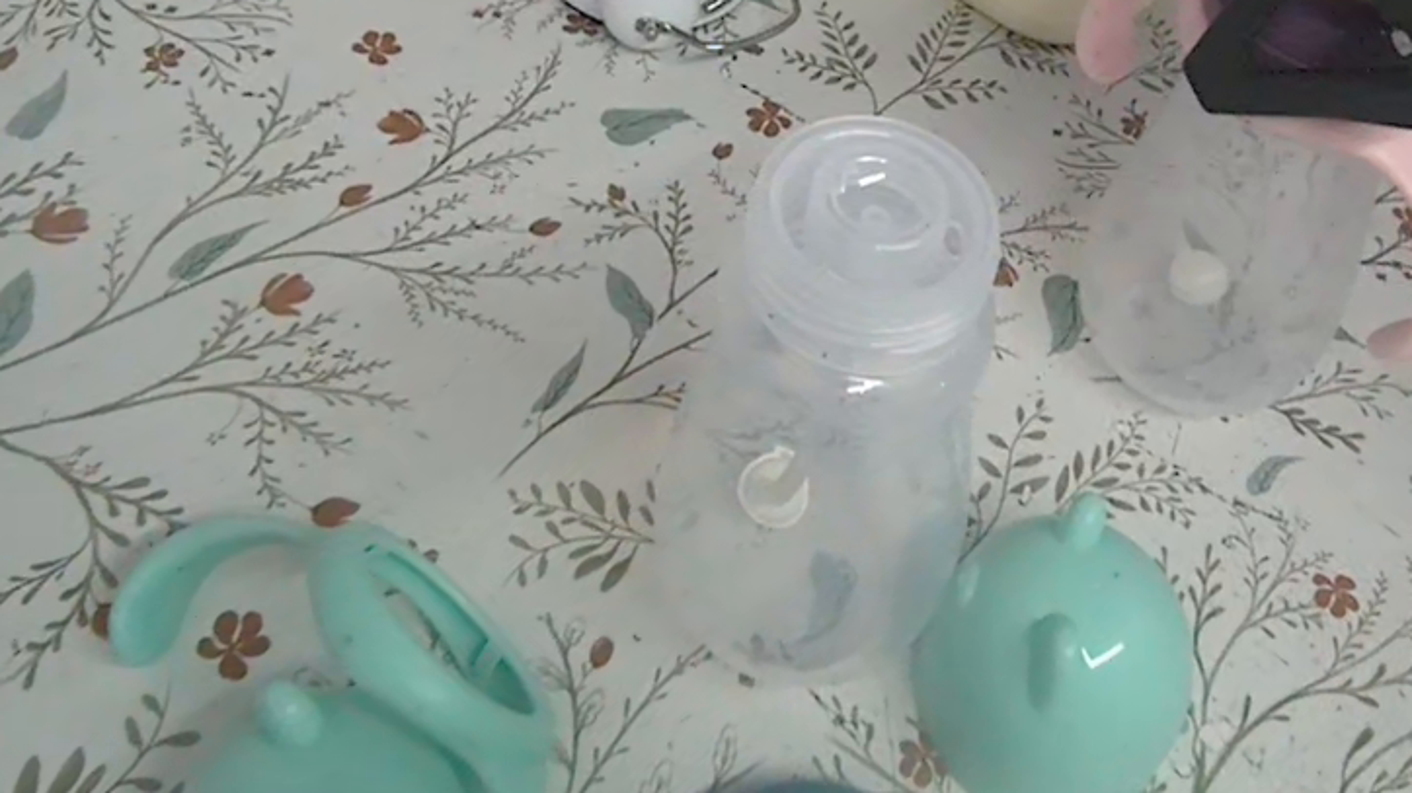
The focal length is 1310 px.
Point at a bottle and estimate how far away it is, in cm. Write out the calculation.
Pixel: (820, 431)
Opposite edges: (693, 373), (969, 413)
Size in the image = √((969 - 693)² + (413 - 373)²) = 279 px
Real size ≈ 6.2 cm
Depth = focal length × real size / size in the image = 1310 × 6.2 / 279 = 29.1 cm
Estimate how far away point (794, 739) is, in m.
0.332
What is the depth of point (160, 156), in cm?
41.8
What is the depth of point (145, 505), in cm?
34.4
